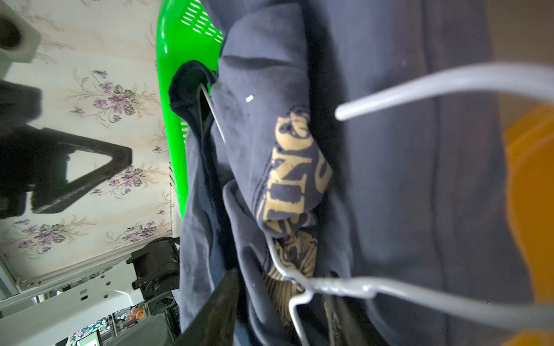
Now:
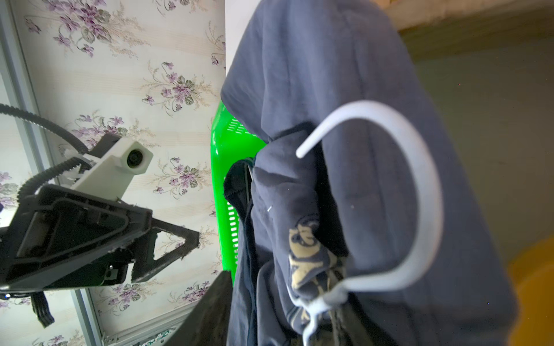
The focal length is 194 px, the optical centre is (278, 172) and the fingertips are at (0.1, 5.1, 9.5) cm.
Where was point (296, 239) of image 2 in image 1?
[285, 129]
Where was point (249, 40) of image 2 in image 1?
out of view
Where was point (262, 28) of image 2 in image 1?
out of view
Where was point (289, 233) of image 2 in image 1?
[278, 122]
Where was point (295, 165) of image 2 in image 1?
[286, 45]
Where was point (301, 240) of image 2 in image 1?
[292, 130]
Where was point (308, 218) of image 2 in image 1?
[301, 109]
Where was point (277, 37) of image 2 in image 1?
out of view
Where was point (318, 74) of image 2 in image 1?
out of view
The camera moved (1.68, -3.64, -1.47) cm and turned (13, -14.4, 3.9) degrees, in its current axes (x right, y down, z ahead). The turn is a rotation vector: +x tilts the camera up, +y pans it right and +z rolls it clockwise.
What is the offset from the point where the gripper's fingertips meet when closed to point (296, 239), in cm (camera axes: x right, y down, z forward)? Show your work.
In image 1: (285, 129)
Lens distortion: small, but non-square pixels can throw off triangulation
Estimated depth ≈ 10.1 cm
Right of the camera ≈ 0.9 cm
Down from the camera ≈ 3.3 cm
From the fingertips = (right, down, depth) − fingertips = (0.9, 3.3, 10.1) − (0.1, 5.1, 9.5) = (0.8, -1.8, 0.6) cm
If I closed now, would that point be between the fingertips? maybe
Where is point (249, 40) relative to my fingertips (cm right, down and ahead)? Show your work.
In image 1: out of view, so can't triangulate
Estimated depth ≈ 13.8 cm
Right of the camera ≈ -2.1 cm
Down from the camera ≈ -8.7 cm
From the fingertips = (right, down, depth) − fingertips = (-2.1, -8.7, 13.8) − (0.1, 5.1, 9.5) = (-2.2, -13.8, 4.3) cm
If I closed now, would that point be between the fingertips? no
